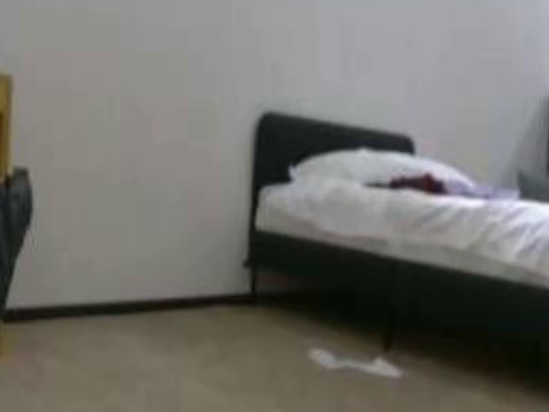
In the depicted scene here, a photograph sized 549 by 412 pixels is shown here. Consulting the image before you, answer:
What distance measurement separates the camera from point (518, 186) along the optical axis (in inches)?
216.47

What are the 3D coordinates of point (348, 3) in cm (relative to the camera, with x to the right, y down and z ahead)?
(46.2, -95.3, 423.6)

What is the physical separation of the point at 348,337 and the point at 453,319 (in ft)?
1.900

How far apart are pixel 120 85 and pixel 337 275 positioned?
125.0 centimetres

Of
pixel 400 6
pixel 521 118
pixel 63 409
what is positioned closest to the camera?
pixel 63 409

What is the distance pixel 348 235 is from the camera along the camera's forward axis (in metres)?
3.262

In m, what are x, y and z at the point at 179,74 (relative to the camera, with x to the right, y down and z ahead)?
(-0.484, -0.508, 3.454)

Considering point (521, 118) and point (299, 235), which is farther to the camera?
point (521, 118)

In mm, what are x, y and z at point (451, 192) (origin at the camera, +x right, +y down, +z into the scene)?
(893, -58, 3442)

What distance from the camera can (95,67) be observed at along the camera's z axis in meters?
3.150

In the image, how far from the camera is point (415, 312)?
3018 mm

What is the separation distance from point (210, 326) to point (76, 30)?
120.2cm

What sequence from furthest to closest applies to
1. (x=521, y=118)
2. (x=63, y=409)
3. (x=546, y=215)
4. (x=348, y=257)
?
1. (x=521, y=118)
2. (x=348, y=257)
3. (x=546, y=215)
4. (x=63, y=409)

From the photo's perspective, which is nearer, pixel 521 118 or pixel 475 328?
pixel 475 328

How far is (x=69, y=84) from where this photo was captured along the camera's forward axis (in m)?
3.069

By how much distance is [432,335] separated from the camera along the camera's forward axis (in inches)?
135.55

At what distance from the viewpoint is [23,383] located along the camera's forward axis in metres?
2.212

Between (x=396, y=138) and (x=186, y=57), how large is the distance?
163.7 cm

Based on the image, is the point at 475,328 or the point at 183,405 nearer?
the point at 183,405

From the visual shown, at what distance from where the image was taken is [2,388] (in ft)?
6.984

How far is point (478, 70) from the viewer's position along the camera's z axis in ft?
17.187

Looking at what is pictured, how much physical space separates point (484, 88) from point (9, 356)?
4.000m

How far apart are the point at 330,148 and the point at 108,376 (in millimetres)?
2068
